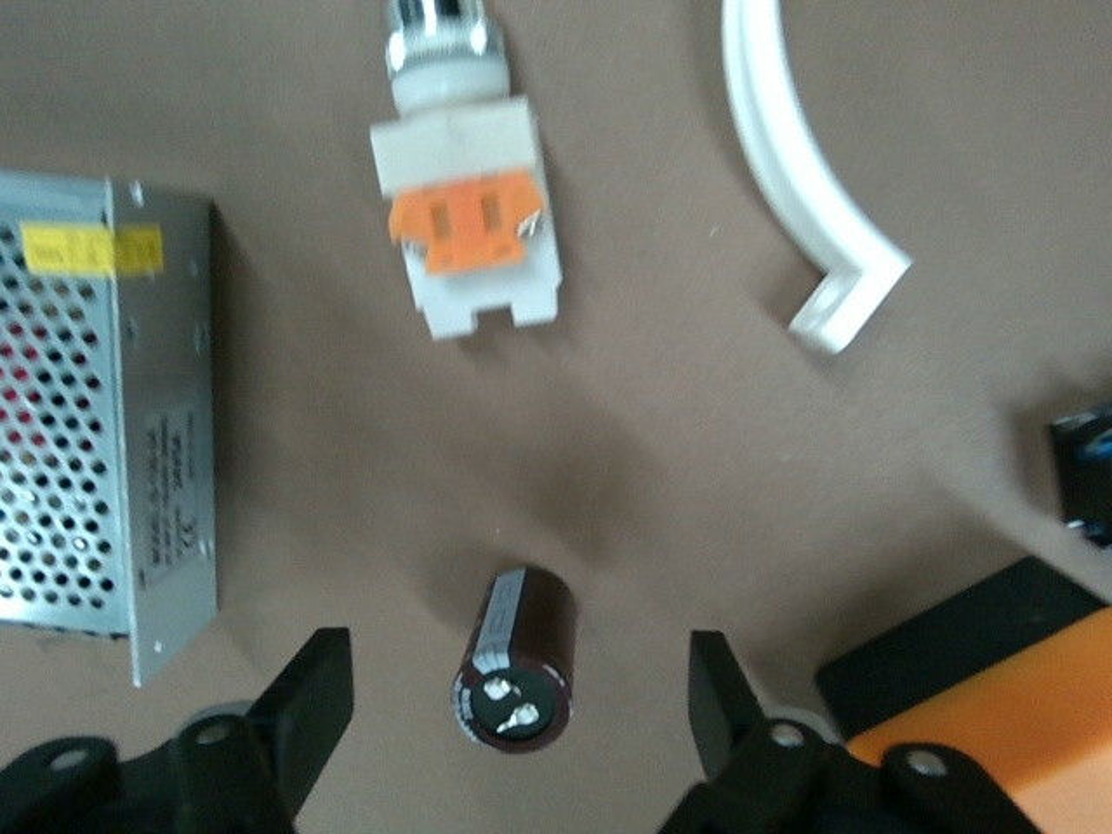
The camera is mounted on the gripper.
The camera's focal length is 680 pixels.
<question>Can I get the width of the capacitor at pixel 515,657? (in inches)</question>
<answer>1.1 inches.</answer>
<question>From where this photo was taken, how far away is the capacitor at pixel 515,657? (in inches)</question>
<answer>6.3 inches.</answer>
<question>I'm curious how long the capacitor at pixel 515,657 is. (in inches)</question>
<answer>2.0 inches.</answer>
